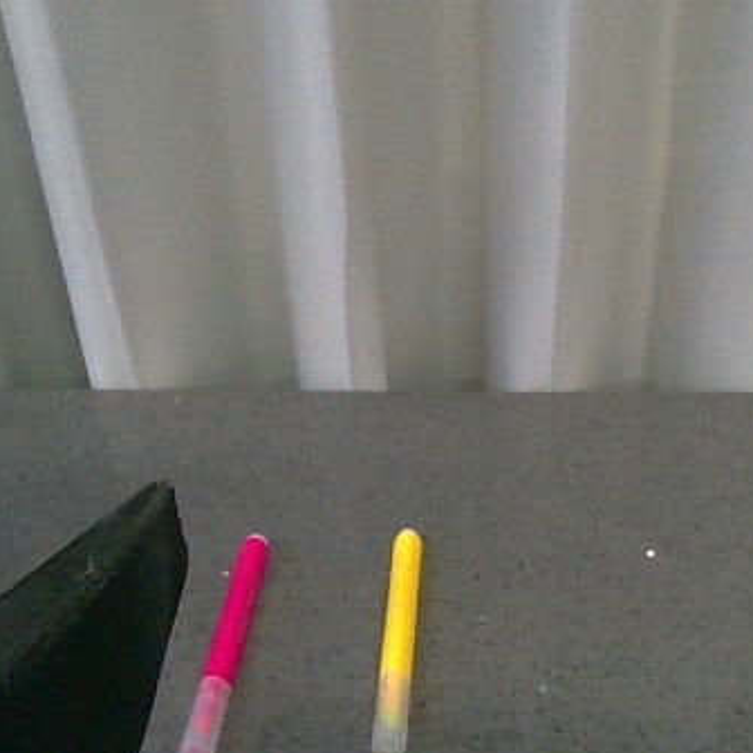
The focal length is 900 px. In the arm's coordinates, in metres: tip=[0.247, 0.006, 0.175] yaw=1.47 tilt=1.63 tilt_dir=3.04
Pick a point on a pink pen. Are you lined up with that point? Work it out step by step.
Pink pen: at (220, 673)
Spot straight below the gripper: below the picture
Error right in the picture: about -0.131 m
Error up in the picture: about 0.221 m
Picture right, in the arm's axes = (cos(yaw), sin(yaw)) = (cos(1.47), sin(1.47)) = (0.101, 0.995)
Picture up, in the arm's axes = (-sin(yaw), cos(yaw)) = (-0.995, 0.101)
Move = error right * picture right + error up * picture up = -0.131 * (0.101, 0.995) + 0.221 * (-0.995, 0.101) = (-0.233, -0.108) m
Goal = tip + move = (0.247, 0.006) + (-0.233, -0.108) = (0.014, -0.102) m
Distance to move = sqrt((-0.233)^2 + (-0.108)^2) = 0.257 m
Lined up (within 0.02 m)? 0.257 >= 0.02, so no
